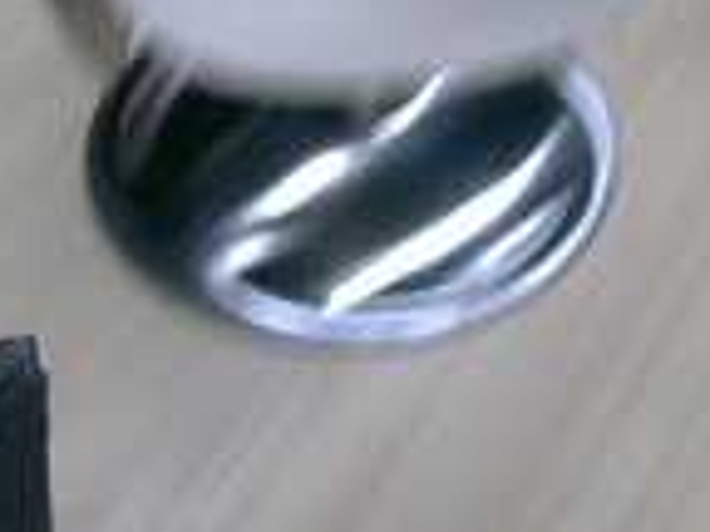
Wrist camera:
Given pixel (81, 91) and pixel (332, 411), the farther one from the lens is pixel (81, 91).
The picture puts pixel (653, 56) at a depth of 33.3 centimetres.
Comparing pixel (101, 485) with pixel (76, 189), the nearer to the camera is pixel (101, 485).
